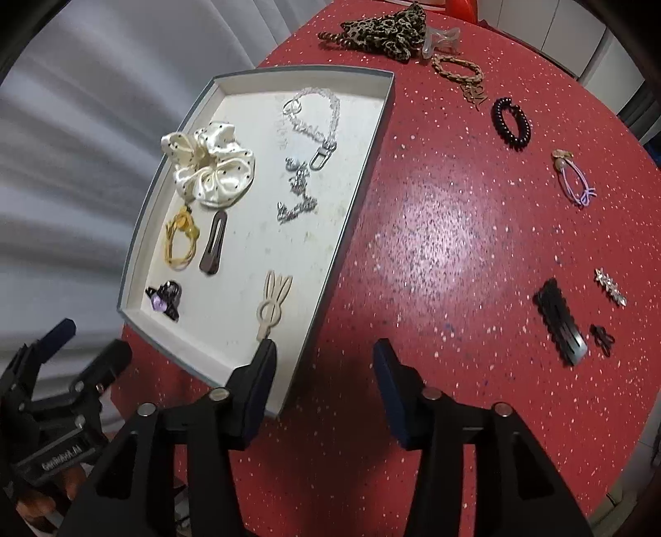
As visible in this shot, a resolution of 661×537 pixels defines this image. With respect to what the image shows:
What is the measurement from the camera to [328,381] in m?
0.184

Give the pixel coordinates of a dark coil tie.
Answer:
(510,122)

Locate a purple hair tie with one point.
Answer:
(574, 181)

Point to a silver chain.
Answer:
(310,123)

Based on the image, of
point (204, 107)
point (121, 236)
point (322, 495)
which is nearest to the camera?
point (322, 495)

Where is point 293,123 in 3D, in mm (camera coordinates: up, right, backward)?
(149, -29, -205)

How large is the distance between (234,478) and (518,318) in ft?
0.999

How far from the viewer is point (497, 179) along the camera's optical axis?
166 mm

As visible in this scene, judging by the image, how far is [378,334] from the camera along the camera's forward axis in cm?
17.9

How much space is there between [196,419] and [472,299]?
0.600ft

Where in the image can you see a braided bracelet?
(459, 70)

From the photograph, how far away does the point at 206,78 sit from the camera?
0.338m

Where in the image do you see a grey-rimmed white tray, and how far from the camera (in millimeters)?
(364, 174), 159 millimeters

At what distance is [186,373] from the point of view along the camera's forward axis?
21.4cm

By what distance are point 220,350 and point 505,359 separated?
235mm

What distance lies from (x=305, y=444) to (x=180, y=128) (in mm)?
336

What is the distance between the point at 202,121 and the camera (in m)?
0.227

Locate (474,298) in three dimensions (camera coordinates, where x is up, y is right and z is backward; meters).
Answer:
(-0.013, 0.111, -0.164)

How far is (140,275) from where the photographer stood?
22.6 centimetres

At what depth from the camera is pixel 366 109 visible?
0.192 meters

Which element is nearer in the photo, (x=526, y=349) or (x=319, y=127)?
(x=526, y=349)

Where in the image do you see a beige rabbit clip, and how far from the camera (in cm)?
(272, 305), 19.4 cm

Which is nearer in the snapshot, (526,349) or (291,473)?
(526,349)
